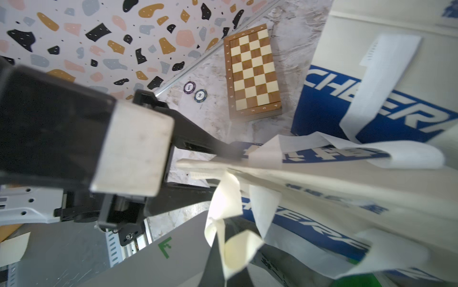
the chessboard_width: 0.121 m.
distant one of the chessboard, the held receipt: The chessboard.
measured distance the chessboard at [252, 72] to the held receipt at [235, 251]: 0.387 m.
